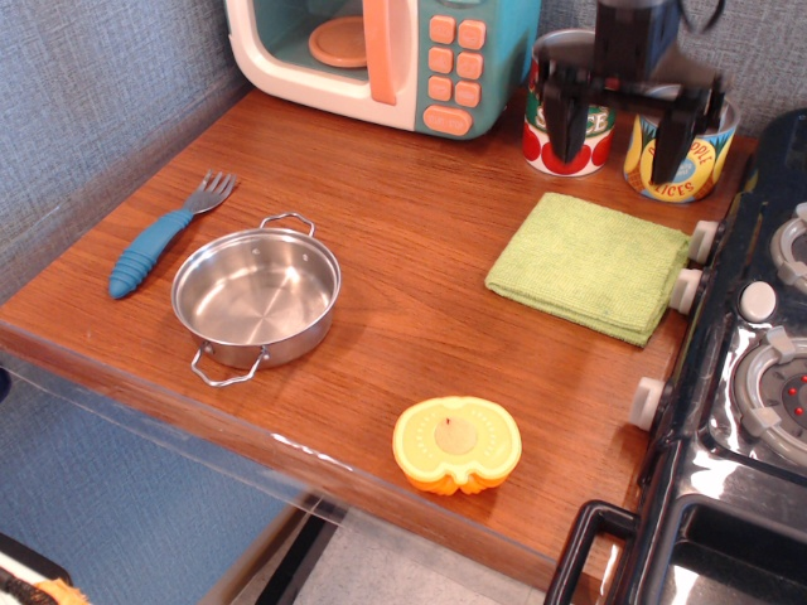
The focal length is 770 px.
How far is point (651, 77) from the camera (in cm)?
38.6
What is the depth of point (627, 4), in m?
0.354
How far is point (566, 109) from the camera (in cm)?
41.9
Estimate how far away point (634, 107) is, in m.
0.406
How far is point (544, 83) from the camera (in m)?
0.428
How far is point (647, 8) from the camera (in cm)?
35.4
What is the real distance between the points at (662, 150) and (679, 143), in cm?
1.1
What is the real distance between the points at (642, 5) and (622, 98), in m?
0.062
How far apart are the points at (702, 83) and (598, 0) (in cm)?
6.7
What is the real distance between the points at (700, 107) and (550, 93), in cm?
7.8
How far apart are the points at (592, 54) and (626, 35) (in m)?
0.035
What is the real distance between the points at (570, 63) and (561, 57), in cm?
0.8
